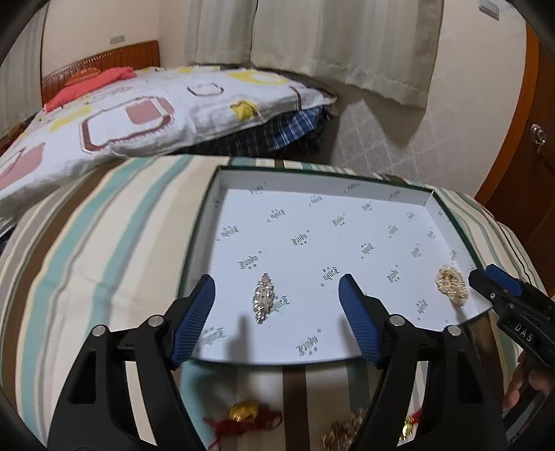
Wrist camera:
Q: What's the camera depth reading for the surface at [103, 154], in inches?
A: 12.5 inches
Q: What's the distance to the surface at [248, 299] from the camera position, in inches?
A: 6.6 inches
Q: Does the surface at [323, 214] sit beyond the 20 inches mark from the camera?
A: no
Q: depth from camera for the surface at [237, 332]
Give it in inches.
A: 5.8 inches
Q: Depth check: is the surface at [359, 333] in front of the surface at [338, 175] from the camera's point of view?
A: yes
